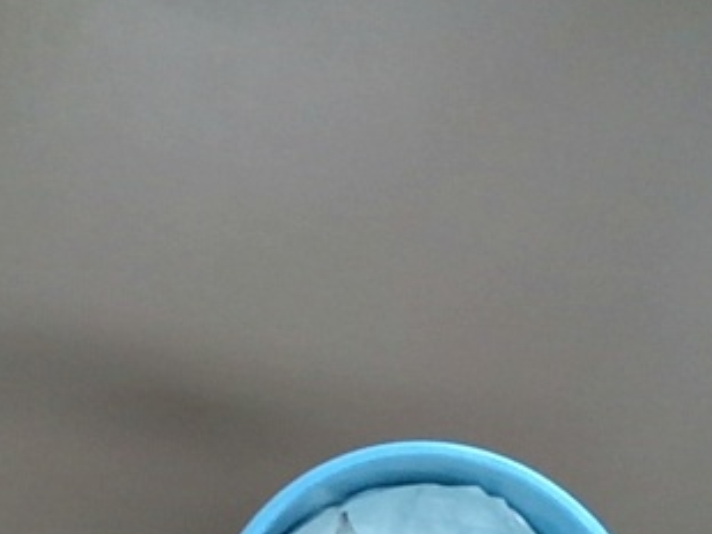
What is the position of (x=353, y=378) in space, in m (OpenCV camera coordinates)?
(-0.002, 0.057, 0.455)

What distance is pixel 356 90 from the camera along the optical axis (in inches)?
17.39

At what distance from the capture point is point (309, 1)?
1.421ft

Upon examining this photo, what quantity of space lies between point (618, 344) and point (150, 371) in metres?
0.244

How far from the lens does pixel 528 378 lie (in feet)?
1.556

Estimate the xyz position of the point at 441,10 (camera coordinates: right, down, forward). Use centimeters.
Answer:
(4.0, -12.4, 44.7)

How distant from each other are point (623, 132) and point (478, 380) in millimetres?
146

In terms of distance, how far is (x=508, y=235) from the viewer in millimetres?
465

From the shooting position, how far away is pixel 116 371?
16.93 inches

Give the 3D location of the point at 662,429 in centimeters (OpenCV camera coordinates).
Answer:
(16.3, 8.8, 49.2)

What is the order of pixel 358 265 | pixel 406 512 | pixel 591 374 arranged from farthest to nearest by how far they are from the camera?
pixel 591 374 → pixel 358 265 → pixel 406 512

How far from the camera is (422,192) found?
1.487ft

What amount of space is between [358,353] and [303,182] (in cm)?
9.0

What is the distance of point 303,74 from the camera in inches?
17.15

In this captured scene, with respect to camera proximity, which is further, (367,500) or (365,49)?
(365,49)

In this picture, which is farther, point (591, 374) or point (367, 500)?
point (591, 374)

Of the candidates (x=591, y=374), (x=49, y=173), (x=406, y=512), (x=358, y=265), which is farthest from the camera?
(x=591, y=374)

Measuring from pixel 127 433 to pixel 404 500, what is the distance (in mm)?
286

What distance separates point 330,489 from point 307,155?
28.4cm

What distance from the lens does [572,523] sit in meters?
0.172

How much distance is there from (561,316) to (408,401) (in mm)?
91

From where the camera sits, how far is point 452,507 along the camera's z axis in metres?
0.178

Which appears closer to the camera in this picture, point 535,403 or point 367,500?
point 367,500
